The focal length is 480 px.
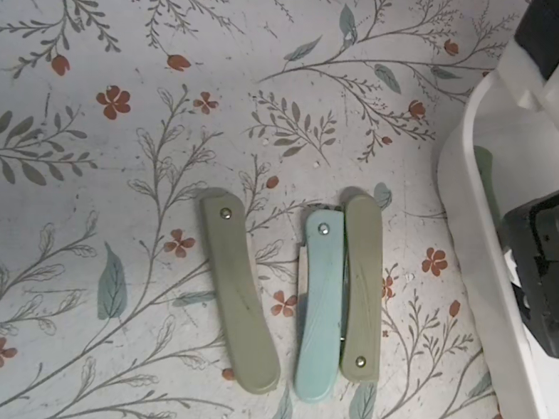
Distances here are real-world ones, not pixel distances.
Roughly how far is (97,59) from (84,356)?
14.6 centimetres

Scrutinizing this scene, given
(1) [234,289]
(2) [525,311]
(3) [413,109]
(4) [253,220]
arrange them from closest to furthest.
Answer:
(2) [525,311]
(1) [234,289]
(4) [253,220]
(3) [413,109]

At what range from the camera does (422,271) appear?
282mm

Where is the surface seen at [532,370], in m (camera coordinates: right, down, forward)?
(0.121, 0.073, 0.209)

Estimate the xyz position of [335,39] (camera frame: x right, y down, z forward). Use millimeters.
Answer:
(38, -102, 308)

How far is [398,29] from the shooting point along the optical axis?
31.4cm

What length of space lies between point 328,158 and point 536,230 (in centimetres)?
13.6

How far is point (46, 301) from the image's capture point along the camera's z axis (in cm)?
26.3

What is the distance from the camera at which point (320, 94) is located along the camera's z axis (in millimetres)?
299

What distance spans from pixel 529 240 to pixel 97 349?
211mm

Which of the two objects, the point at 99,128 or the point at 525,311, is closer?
the point at 525,311

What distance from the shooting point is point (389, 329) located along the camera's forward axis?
273 mm

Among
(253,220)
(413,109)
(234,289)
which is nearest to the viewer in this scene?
(234,289)

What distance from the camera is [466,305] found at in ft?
0.916

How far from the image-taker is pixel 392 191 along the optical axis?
0.291 meters

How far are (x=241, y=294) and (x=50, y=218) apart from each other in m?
0.099

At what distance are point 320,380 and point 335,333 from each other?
24 mm

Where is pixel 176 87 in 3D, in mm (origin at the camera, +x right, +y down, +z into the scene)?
(-53, -65, 292)

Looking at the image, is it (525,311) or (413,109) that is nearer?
(525,311)

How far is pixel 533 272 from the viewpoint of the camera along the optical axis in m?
0.193

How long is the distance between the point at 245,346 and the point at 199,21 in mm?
177

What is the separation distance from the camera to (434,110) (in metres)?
0.304

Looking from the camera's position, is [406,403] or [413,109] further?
[413,109]
